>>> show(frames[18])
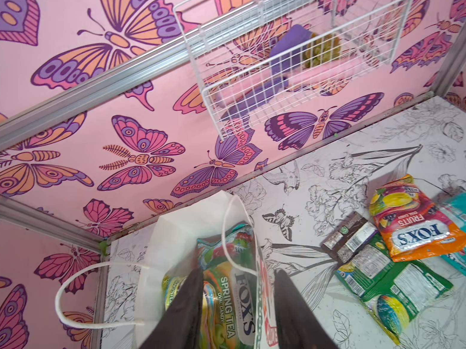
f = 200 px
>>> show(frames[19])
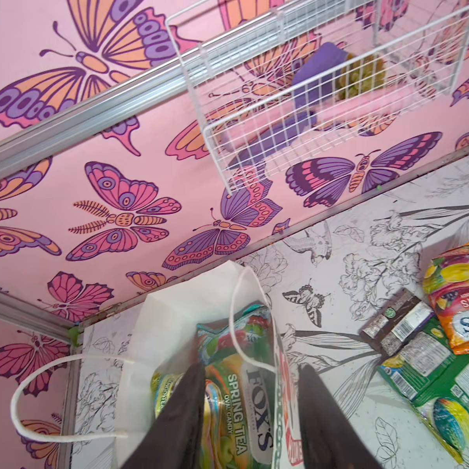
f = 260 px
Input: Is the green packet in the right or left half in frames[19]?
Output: right
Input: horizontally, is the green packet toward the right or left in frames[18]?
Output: right
